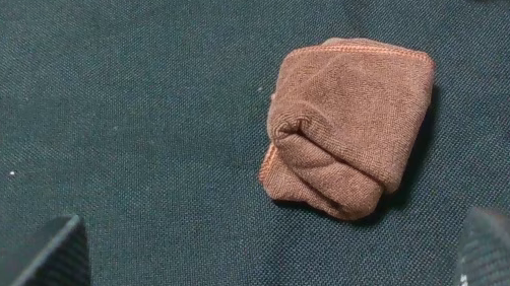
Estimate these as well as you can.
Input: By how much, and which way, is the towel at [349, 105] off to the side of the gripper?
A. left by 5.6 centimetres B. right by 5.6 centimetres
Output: B
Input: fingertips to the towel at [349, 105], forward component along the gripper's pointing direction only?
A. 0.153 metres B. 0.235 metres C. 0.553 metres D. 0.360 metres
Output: B
